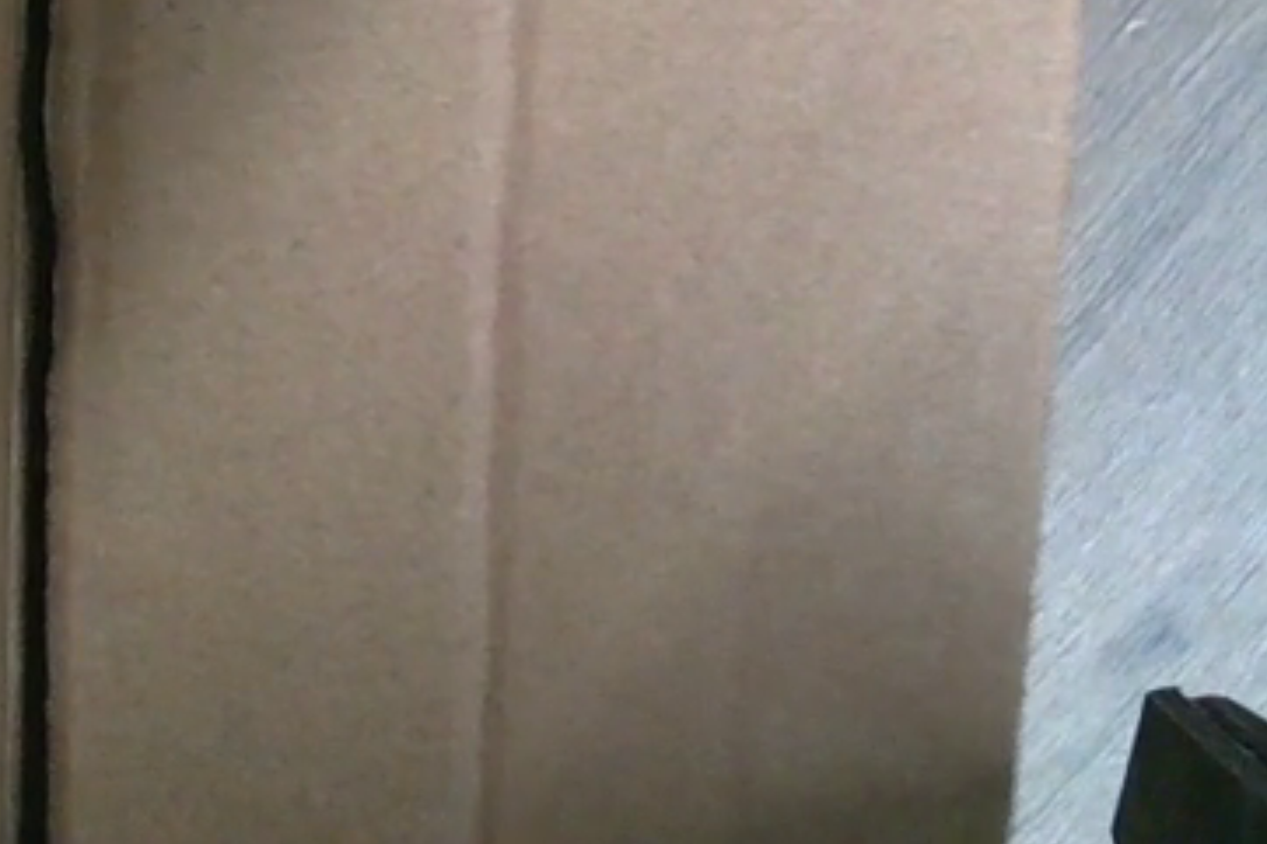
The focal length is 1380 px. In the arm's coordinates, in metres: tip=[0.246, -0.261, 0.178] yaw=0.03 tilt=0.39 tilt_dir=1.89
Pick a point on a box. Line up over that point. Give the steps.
Box: pixel (355, 288)
Where the gripper would land: (575, 781)
Offset right in the image ≈ -0.009 m
Offset up in the image ≈ 0.035 m
Image right, in the arm's axes = (cos(yaw), sin(yaw)) = (cos(0.03), sin(0.03)) = (1.000, 0.030)
Image up, in the arm's axes = (-sin(yaw), cos(yaw)) = (-0.030, 1.000)
Move = offset right × image right + offset up × image up = -0.009 × (1.000, 0.030) + 0.035 × (-0.030, 1.000) = (-0.010, 0.035) m
New position = tip + move = (0.246, -0.261) + (-0.010, 0.035) = (0.236, -0.226) m
Distance to move = √((-0.010)² + 0.035²) = 0.036 m
Lined up before moving (within 0.02 m)? 0.036 ≥ 0.02, so no
